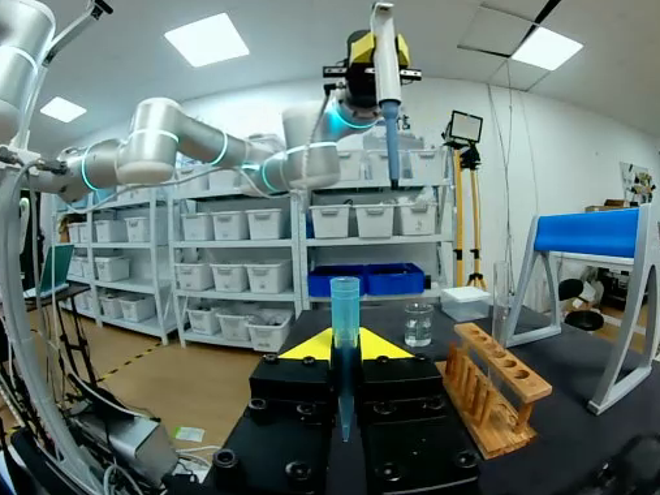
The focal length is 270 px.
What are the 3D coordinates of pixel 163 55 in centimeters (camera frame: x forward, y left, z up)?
(172.2, 159.4, 172.6)

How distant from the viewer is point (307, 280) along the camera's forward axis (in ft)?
6.60

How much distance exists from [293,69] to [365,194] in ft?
4.88

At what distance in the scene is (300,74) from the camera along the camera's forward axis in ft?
7.99

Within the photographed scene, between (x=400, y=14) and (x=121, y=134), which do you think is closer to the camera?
(x=400, y=14)

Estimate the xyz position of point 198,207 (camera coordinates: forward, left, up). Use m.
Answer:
(2.604, 1.370, 0.393)

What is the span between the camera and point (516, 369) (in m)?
0.24

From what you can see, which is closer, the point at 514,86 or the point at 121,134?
the point at 514,86

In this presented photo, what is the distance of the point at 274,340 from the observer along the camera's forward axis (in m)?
1.95

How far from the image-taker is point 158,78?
208.9 centimetres

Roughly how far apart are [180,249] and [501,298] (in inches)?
116.33

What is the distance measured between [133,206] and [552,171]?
4.78 m

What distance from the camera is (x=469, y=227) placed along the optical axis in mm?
2382

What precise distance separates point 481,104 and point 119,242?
4.17 meters

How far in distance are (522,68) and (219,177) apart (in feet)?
10.41

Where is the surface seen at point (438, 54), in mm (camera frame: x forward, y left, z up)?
(1948, -985, 1796)

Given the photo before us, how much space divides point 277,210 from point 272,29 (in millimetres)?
1521

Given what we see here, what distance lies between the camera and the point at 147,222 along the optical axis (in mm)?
2176

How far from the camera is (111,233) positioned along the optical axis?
7.452 feet

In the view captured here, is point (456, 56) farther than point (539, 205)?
No

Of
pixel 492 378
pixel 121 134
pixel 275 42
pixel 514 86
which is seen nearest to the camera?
pixel 492 378

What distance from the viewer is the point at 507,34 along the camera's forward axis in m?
1.43

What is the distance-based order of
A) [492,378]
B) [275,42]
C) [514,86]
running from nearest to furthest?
[492,378]
[275,42]
[514,86]
